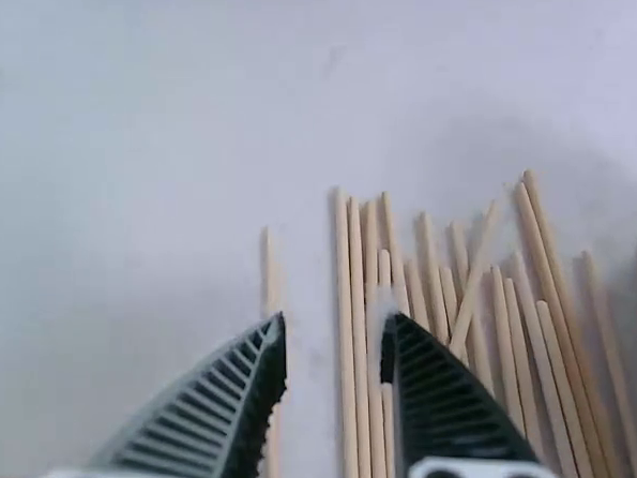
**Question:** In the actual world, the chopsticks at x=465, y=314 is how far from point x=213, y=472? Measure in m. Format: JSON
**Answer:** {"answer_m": 0.163}

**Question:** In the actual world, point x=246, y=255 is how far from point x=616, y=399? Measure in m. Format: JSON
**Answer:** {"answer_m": 0.175}

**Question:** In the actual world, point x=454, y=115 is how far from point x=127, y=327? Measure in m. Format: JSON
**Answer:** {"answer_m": 0.199}

